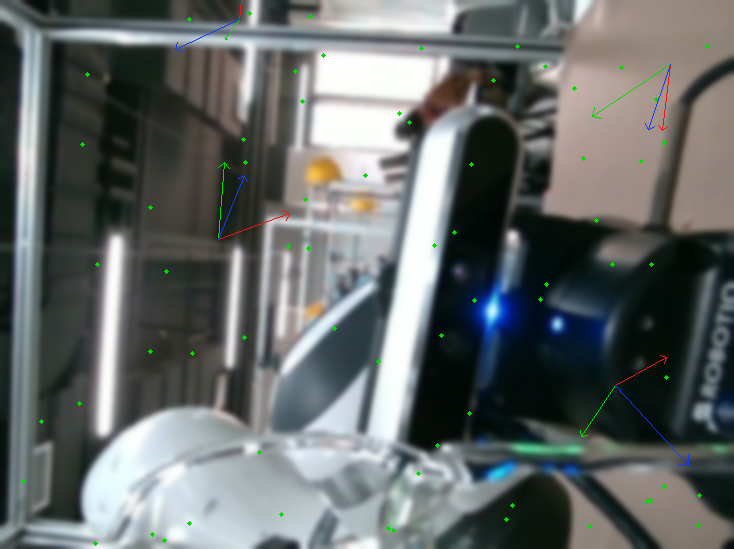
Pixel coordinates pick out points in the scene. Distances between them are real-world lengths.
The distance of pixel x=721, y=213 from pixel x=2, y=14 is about 1.44 meters.
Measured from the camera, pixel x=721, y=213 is 0.63 meters away.
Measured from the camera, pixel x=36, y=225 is 1.49 meters away.
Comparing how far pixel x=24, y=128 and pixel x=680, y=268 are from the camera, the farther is pixel x=24, y=128.
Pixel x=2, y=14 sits 1.40 meters from the camera.
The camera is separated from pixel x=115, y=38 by 1.43 meters.
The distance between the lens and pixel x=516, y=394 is 0.23 meters.
